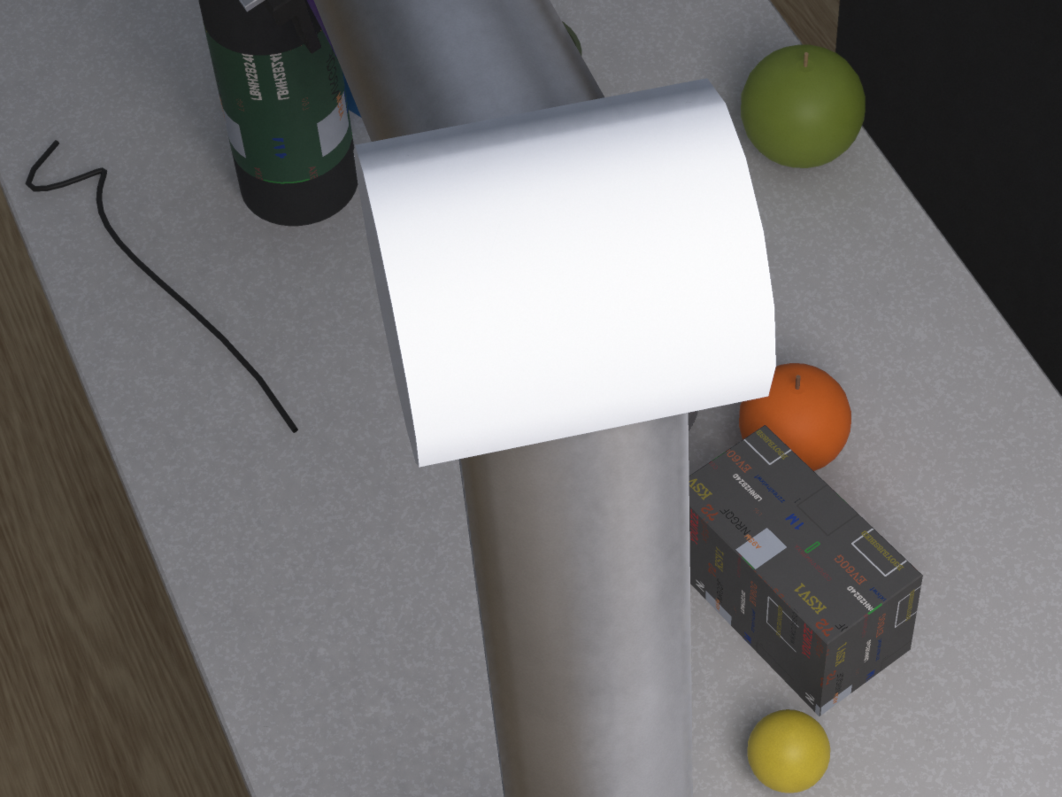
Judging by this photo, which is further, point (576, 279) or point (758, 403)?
point (758, 403)

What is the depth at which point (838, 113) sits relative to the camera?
1410 millimetres

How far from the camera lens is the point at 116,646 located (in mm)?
2286

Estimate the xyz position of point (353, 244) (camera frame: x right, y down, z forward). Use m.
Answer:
(-0.111, -0.096, 1.439)

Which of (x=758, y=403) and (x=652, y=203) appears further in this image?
(x=758, y=403)

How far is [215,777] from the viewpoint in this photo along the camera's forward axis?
86.41 inches

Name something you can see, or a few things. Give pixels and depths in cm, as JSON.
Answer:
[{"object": "box", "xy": [798, 570], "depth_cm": 119.2}]

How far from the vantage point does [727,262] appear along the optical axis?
1.938 ft

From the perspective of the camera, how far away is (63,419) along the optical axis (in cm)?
245.7

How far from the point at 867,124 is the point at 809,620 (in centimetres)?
103.4

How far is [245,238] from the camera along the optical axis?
1.446 m

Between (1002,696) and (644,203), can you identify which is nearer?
(644,203)

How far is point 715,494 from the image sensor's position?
122.3 cm

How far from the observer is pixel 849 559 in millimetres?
1195

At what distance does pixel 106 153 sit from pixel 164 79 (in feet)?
0.238

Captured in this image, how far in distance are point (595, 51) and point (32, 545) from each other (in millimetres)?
1069

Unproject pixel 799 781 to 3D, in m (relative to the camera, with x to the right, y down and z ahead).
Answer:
(0.137, 0.195, 1.175)

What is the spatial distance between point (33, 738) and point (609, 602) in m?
1.639
